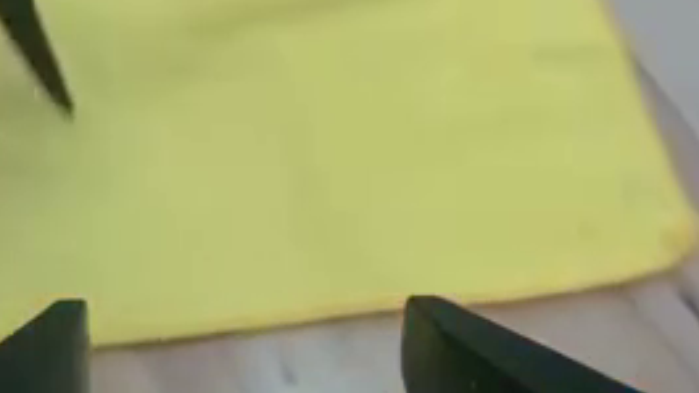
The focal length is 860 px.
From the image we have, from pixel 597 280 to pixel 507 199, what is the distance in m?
0.046

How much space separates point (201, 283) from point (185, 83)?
0.091 metres

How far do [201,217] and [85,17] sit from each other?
0.108 metres

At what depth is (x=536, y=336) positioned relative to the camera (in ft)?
1.128

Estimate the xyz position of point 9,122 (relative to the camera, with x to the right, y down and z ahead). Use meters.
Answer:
(-0.137, -0.030, 0.327)

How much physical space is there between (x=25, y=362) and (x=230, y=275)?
0.243 m

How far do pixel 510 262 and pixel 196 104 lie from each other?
14.0 cm

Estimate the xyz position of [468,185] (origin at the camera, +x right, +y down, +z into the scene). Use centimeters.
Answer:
(4.6, -0.4, 36.9)

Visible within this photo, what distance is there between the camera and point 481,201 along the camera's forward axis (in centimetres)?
36.7

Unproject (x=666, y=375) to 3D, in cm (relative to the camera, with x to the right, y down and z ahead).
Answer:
(11.4, 6.6, 35.0)

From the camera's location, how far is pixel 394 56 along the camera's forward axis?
0.391 metres

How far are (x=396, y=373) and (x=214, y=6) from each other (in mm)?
177

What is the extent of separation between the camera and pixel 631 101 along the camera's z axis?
0.411 metres

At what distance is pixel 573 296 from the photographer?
0.356m

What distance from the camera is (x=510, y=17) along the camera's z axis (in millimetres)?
418

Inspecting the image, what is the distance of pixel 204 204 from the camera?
1.095 ft

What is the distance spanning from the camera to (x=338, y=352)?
1.051ft

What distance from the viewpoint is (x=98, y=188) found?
325 mm

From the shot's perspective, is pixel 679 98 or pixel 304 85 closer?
pixel 304 85
